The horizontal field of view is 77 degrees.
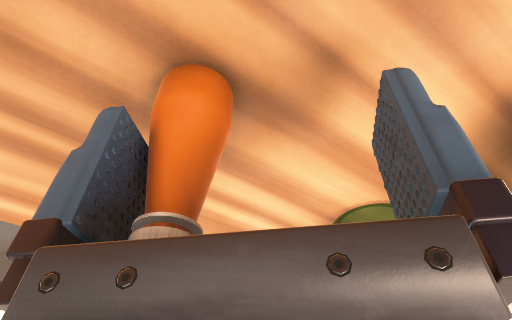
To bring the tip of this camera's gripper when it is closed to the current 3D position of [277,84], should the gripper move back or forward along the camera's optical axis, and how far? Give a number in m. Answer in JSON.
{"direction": "forward", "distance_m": 0.027}

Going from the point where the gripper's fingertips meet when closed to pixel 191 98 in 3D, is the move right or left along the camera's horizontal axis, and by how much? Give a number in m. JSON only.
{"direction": "left", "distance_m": 0.026}

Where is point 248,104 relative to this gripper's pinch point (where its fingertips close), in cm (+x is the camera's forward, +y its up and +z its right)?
(3.6, 1.5, -0.3)

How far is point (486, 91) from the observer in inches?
6.28

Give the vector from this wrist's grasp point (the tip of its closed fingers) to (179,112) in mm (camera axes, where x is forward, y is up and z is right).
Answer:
(-4, 5, -30)

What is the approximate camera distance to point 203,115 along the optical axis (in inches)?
5.08

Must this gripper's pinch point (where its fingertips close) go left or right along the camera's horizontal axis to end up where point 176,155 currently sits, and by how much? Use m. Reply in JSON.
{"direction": "left", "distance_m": 0.028}

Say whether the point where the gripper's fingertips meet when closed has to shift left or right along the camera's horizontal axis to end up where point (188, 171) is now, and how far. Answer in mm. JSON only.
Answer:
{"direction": "left", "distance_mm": 24}

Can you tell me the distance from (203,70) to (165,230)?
3.08 inches

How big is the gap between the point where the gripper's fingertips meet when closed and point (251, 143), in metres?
0.058

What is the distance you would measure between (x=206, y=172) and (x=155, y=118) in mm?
33

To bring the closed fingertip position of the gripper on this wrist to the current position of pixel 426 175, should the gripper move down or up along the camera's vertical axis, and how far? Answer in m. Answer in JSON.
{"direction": "down", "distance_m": 0.018}

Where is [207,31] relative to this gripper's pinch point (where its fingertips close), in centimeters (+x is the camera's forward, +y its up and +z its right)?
(0.7, 4.1, -2.0)

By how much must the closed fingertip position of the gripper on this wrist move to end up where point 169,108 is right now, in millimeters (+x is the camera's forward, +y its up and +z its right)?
(-2, 7, -34)

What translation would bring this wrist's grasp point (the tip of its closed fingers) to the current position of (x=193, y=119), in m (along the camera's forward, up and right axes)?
(-0.005, 0.002, -0.024)

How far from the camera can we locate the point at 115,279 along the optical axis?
0.219ft

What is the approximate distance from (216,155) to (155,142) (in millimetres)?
24

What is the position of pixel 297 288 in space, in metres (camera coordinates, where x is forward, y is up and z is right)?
(0.059, -0.024, 0.008)

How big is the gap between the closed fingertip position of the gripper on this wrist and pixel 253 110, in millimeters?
41

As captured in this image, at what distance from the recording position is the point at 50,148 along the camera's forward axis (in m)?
0.192
